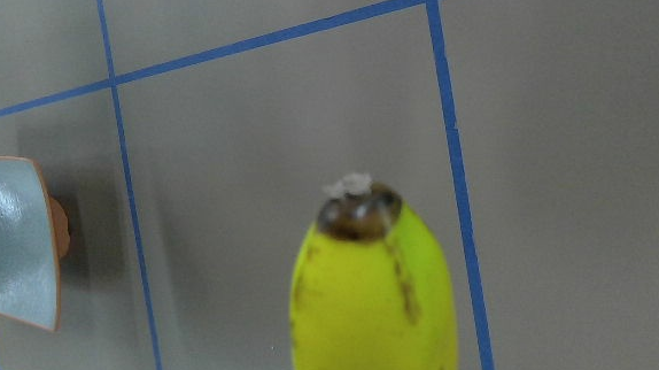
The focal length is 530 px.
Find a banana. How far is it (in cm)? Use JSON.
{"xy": [373, 315], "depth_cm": 10.4}
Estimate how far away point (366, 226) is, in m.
0.105
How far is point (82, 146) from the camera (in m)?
0.667
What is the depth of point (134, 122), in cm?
60.9
